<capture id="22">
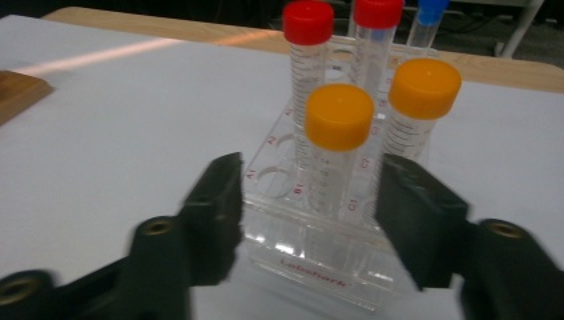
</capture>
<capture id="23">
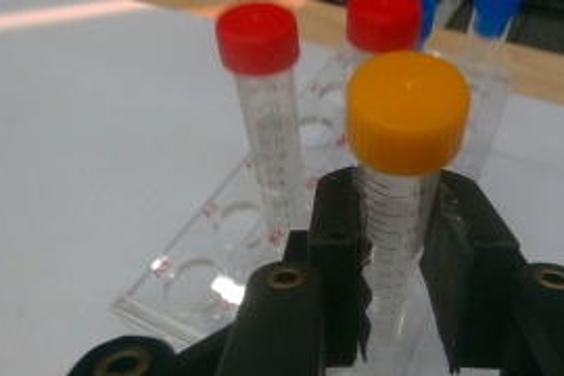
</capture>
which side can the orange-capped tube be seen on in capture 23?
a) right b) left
a)
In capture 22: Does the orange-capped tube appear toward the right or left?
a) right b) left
a)
